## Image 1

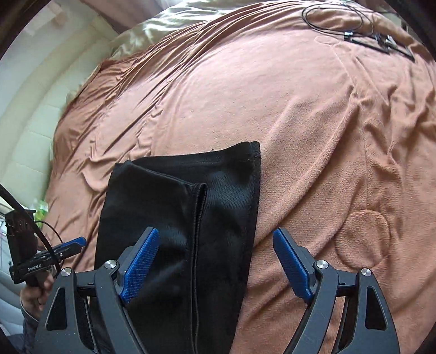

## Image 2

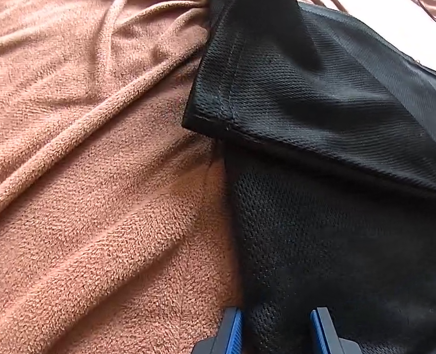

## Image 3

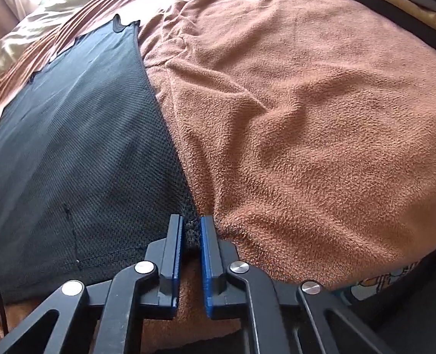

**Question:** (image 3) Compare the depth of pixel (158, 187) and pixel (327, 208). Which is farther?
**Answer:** Seen from the camera, of pixel (158, 187) and pixel (327, 208) the further one is pixel (158, 187).

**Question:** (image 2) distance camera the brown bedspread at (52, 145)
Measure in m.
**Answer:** The distance from the camera to the brown bedspread at (52, 145) is 0.117 m.

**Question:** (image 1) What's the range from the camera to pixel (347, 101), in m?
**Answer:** The depth of pixel (347, 101) is 0.200 m.

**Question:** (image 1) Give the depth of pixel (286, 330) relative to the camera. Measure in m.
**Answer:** The estimated depth of pixel (286, 330) from the camera is 0.117 m.

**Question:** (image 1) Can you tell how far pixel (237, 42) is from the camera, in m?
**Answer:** Pixel (237, 42) has a depth from the camera of 0.422 m.

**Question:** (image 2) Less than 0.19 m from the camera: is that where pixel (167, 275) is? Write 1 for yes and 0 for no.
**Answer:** 1

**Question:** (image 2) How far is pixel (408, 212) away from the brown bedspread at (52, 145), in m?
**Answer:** The distance separating pixel (408, 212) and the brown bedspread at (52, 145) is roughly 0.182 m.

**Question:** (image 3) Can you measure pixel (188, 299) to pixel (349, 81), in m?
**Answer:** The segment joining pixel (188, 299) and pixel (349, 81) has a length of 0.167 m.

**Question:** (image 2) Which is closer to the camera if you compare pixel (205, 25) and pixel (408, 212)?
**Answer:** Looking at pixel (205, 25) and pixel (408, 212), the camera sits closer to pixel (408, 212).

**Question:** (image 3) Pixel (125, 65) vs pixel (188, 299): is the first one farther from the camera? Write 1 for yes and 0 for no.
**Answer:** 1

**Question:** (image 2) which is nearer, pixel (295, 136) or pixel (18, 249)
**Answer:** Out of pixel (295, 136) and pixel (18, 249), closest to the camera is pixel (18, 249).

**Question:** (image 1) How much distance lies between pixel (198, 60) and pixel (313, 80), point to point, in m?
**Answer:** The straight-line distance between pixel (198, 60) and pixel (313, 80) is 0.373 m.

